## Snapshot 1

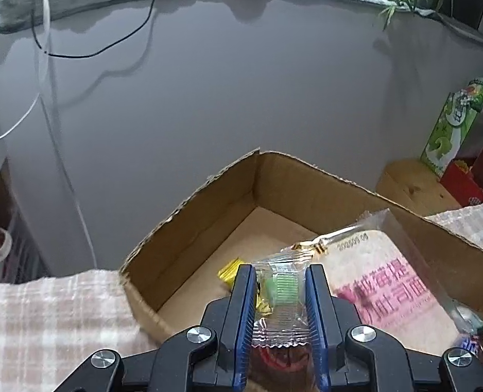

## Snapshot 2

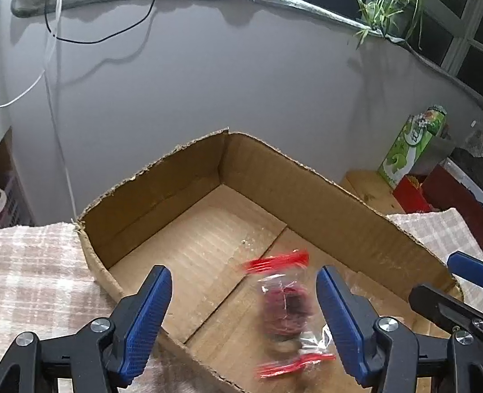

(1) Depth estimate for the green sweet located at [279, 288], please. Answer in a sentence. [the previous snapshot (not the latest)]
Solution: The green sweet located at [279, 288] lies at roughly 12.0 cm from the camera.
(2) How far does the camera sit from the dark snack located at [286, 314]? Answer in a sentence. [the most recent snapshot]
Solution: The camera sees the dark snack located at [286, 314] at a depth of 17.7 cm.
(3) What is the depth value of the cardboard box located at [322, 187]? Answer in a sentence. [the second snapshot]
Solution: The cardboard box located at [322, 187] lies at roughly 23.1 cm from the camera.
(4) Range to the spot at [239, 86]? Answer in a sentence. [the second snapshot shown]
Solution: Along the camera's viewing axis, the spot at [239, 86] is 57.2 cm out.
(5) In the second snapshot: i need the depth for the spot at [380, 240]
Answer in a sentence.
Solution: The spot at [380, 240] appears at a camera distance of 22.0 cm.
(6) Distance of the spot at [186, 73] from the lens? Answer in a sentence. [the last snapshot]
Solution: The spot at [186, 73] is at a depth of 52.3 cm.
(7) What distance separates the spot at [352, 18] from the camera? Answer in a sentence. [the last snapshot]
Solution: The distance from the camera to the spot at [352, 18] is 53.7 cm.
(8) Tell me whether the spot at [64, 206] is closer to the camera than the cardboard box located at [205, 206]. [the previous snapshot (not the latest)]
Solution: No.
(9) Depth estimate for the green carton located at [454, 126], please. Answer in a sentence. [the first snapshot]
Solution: The depth of the green carton located at [454, 126] is 73.8 cm.
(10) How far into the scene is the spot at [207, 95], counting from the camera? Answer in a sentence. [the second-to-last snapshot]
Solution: The range from the camera to the spot at [207, 95] is 58.2 cm.
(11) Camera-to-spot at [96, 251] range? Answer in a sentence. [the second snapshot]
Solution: The estimated depth of the spot at [96, 251] from the camera is 16.9 cm.
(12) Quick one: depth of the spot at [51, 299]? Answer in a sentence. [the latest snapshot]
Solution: The camera is separated from the spot at [51, 299] by 15.6 cm.
